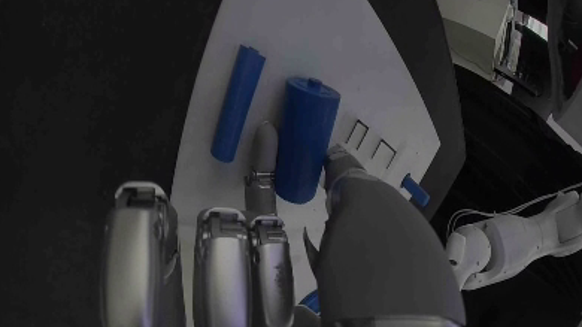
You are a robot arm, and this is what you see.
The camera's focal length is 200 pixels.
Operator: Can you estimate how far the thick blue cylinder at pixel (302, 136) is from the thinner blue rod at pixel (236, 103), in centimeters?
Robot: Looks like 4 centimeters.
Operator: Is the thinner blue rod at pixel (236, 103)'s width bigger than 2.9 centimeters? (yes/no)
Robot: No
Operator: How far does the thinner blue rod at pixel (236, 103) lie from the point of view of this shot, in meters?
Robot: 0.10 meters from the camera.
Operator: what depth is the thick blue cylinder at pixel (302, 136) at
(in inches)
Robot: Close to 4 inches.
